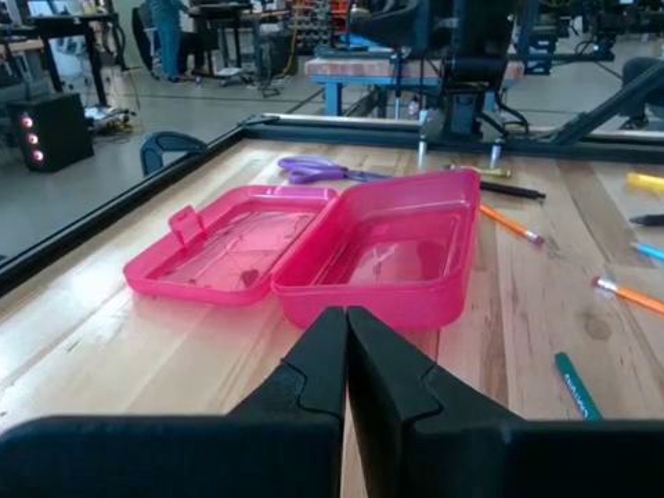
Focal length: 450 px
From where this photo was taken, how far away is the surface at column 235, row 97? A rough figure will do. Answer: 476 centimeters
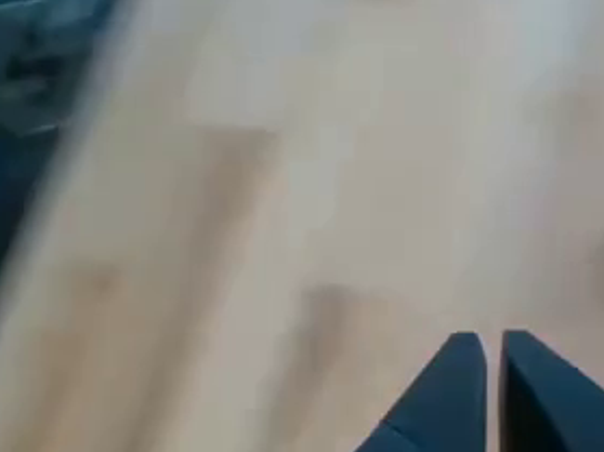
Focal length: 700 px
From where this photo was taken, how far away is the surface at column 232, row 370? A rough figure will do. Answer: 27 centimeters
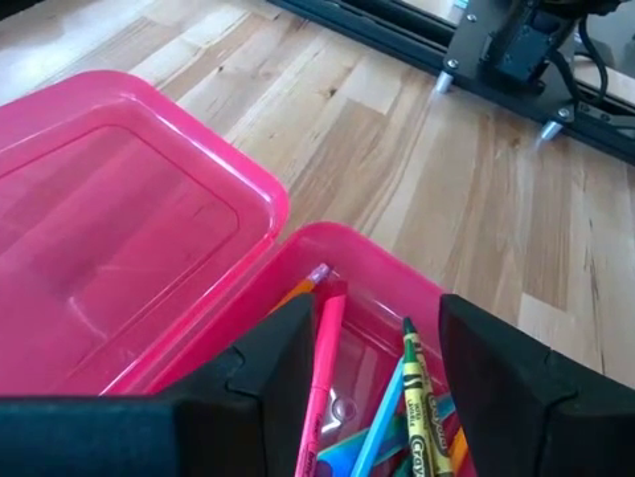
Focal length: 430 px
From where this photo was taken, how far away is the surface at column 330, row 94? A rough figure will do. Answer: 35 centimeters
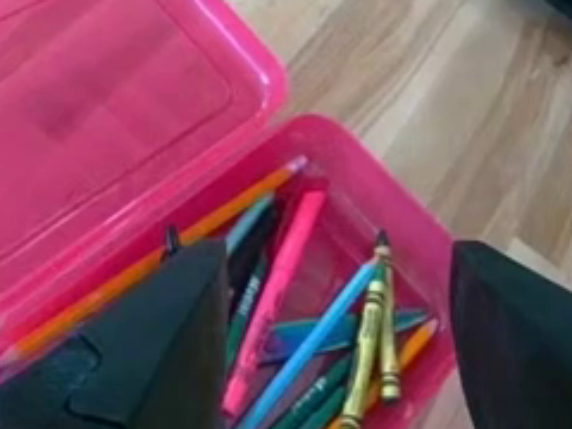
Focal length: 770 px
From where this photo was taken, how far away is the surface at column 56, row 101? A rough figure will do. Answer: 39 centimeters
